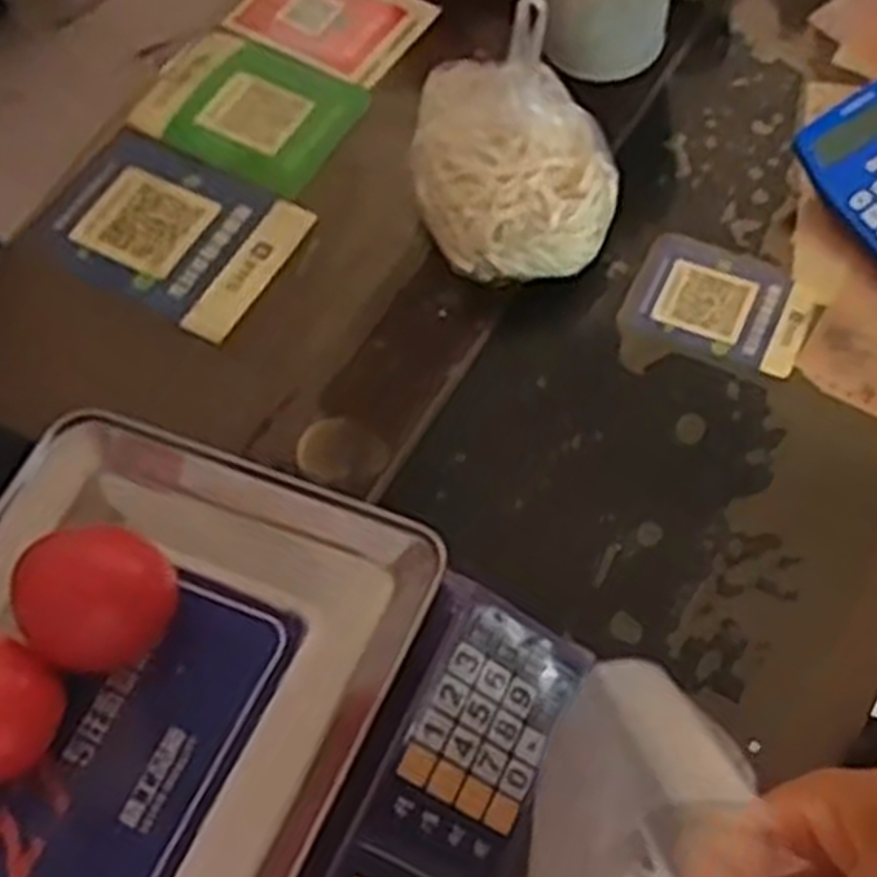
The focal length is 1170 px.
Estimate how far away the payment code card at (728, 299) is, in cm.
81.1
